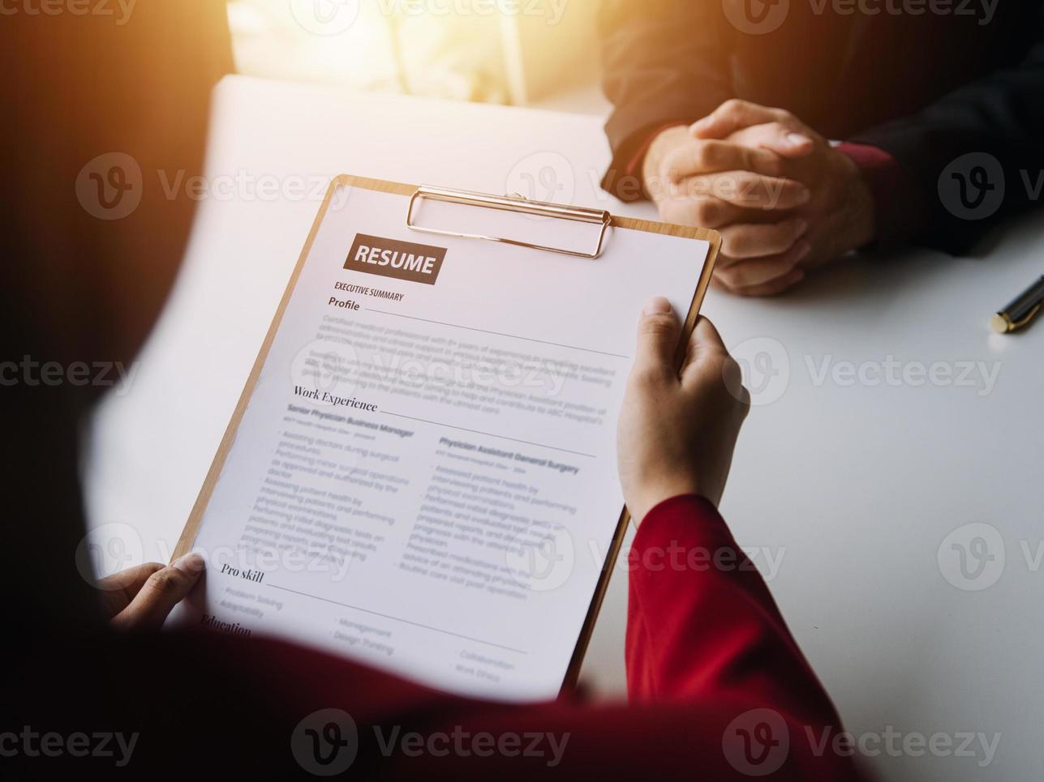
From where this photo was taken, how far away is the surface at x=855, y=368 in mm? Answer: 737mm
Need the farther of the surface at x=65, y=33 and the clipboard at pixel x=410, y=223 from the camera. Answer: the clipboard at pixel x=410, y=223
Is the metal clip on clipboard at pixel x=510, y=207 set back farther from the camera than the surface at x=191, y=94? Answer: yes
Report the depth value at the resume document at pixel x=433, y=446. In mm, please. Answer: 585mm
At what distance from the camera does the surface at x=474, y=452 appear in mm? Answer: 578mm
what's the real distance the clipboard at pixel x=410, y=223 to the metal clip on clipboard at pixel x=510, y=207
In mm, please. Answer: 61mm
